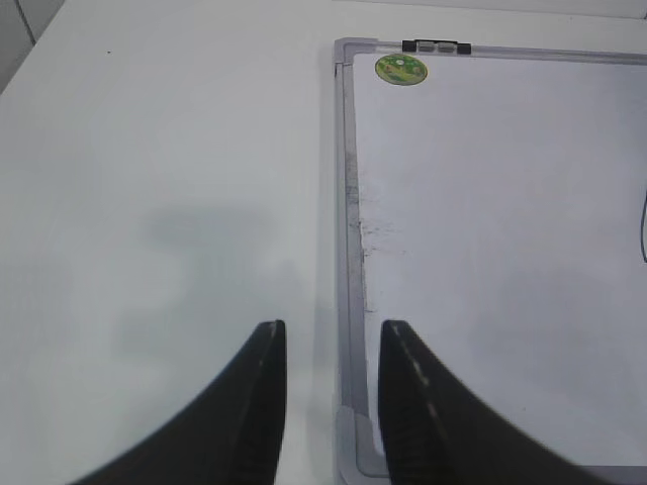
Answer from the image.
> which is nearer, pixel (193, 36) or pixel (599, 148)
pixel (599, 148)
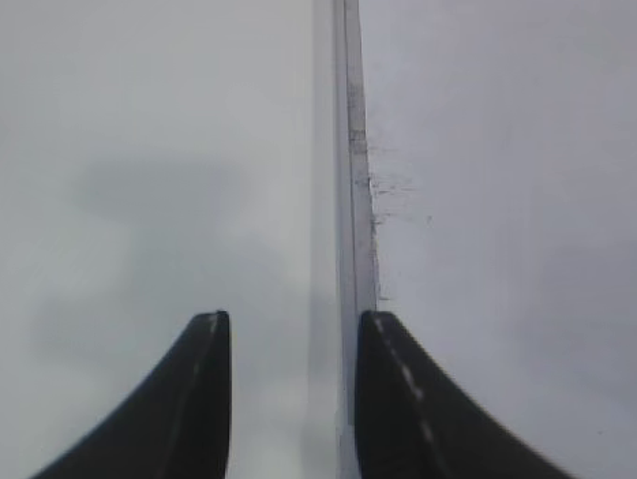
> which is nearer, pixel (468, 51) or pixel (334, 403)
pixel (334, 403)
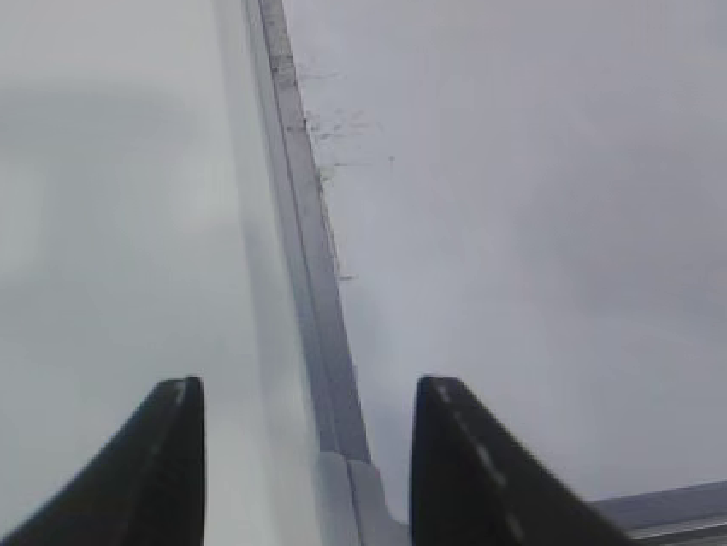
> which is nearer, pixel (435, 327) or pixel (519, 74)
pixel (435, 327)
